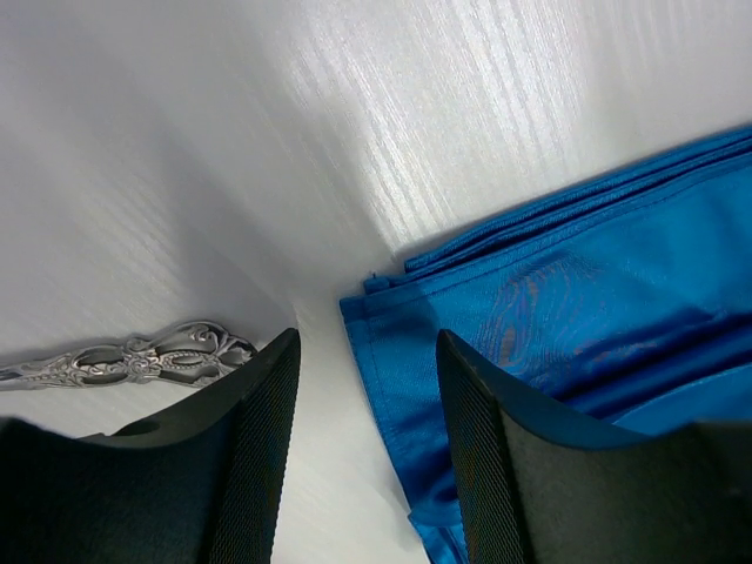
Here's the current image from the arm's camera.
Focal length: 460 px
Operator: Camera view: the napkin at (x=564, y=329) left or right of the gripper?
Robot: right
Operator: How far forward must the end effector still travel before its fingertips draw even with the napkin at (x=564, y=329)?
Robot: around 19 mm
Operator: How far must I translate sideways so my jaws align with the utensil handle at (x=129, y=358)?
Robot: 71 mm left
